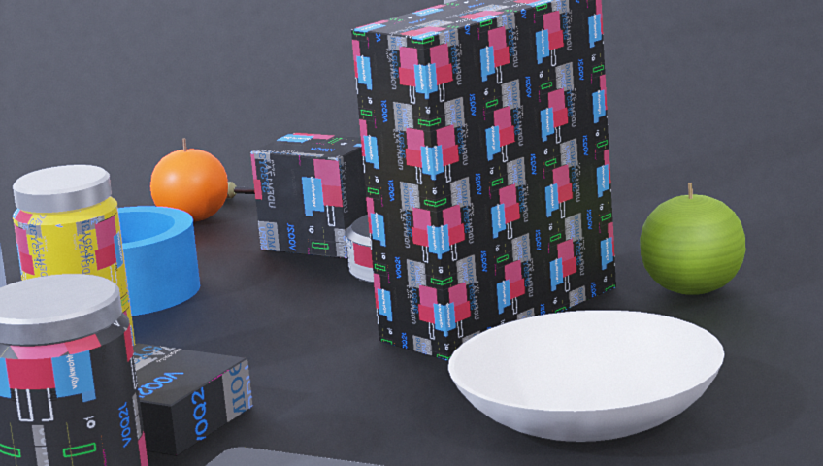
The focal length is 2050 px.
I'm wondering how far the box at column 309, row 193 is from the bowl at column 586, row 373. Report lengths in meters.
0.34 m

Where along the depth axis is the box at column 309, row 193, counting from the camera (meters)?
1.47 m

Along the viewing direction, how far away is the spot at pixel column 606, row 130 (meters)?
1.33 m

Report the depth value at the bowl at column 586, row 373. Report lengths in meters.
1.21 m

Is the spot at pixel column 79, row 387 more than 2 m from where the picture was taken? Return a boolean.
false

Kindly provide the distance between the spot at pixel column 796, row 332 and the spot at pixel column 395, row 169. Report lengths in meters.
0.27 m

